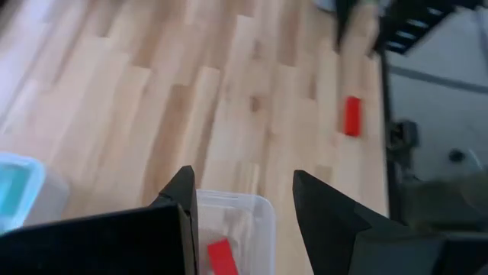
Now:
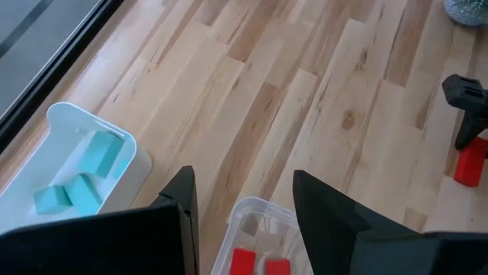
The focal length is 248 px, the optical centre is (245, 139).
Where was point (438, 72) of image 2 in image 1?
[316, 51]
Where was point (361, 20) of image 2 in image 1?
[248, 15]
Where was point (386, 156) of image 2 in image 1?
[291, 127]
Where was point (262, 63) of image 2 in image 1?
[167, 66]
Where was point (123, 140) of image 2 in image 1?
[29, 170]
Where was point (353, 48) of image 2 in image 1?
[247, 40]
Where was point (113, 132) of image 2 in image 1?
[13, 164]
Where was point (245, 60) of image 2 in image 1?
[149, 66]
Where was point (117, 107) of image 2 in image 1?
[13, 137]
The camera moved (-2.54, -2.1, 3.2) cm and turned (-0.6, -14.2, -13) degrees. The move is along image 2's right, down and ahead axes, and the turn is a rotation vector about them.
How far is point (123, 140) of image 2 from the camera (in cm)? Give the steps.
In image 1: (29, 170)
Lens distortion: small
With the camera's turn undone = (29, 170) rotated by (0.6, 14.2, 13) degrees = (118, 127)
Shift in y = 127 - 140 = -13 px
Pixels from centre = 127 - 139 = -12 px
Depth = (focal length * move down - pixels from centre * move ahead) / shift = (248 * (-2.1) - (-12) * 3.2) / (-13) = (-520.8 - (-38.4)) / (-13) = -482.4 / (-13) = 37.1 cm
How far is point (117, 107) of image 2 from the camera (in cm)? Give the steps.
In image 1: (13, 137)
Lens distortion: small
With the camera's turn undone = (13, 137) rotated by (0.6, 14.2, 13) degrees = (113, 98)
Shift in y = 98 - 107 = -9 px, too small to triangulate
Depth ~ 39.9 cm
